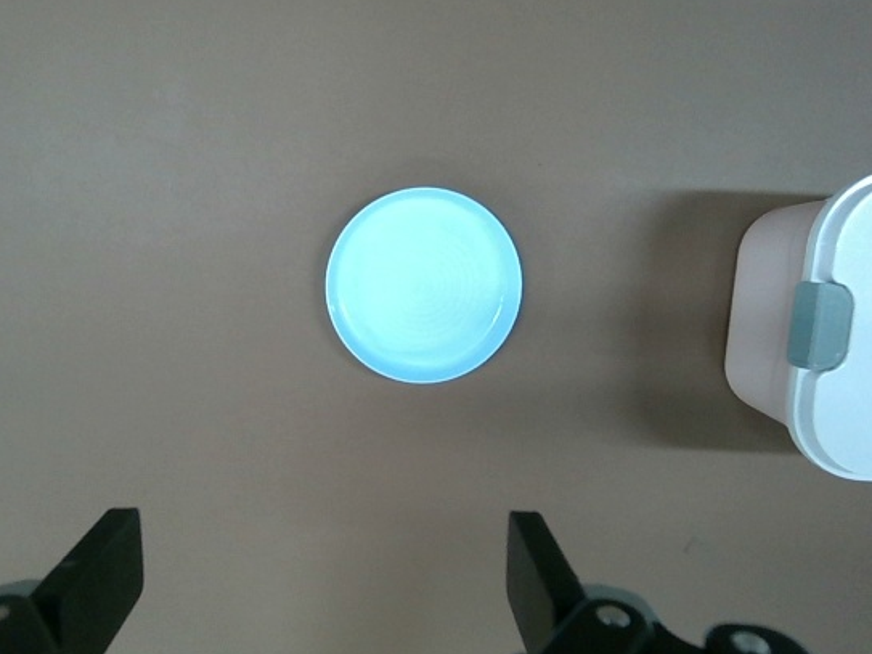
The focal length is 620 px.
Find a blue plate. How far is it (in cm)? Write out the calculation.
Pixel: (424, 272)
Opposite edges: (326, 286), (521, 286)
Apparent span = 521 − 326 = 195 px
Physical span ≈ 18.5 cm
Depth = focal length × physical span / apparent span = 620 × 18.5 / 195 = 58.8 cm
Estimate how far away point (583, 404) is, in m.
0.62
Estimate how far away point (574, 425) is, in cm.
62.5
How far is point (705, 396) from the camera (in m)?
0.62
